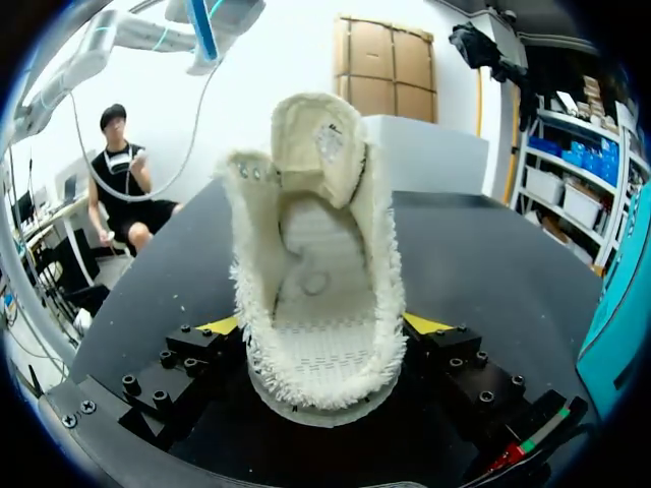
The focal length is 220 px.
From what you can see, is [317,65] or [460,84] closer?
[317,65]

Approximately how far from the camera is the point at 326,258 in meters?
0.160

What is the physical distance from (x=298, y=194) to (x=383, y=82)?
1.531 meters

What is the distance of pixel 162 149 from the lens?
48.90 inches

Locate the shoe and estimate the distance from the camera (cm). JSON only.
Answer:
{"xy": [316, 306], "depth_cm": 12.7}

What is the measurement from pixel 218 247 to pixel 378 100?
151.1 cm

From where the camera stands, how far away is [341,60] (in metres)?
1.080

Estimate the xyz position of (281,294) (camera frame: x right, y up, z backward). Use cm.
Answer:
(-2.9, -3.5, -13.6)

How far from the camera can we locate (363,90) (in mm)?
1199

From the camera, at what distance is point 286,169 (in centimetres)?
17.1

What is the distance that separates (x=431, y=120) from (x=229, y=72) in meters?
1.566

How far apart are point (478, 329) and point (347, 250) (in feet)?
0.383

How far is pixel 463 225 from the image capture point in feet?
0.865

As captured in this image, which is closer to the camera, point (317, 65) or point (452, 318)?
point (452, 318)

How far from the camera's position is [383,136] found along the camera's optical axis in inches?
13.33

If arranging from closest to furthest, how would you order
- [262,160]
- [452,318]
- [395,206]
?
[452,318]
[262,160]
[395,206]

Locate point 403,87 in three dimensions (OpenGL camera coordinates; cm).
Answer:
(56.8, 112.4, -121.1)

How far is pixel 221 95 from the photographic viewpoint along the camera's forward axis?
1.148 m
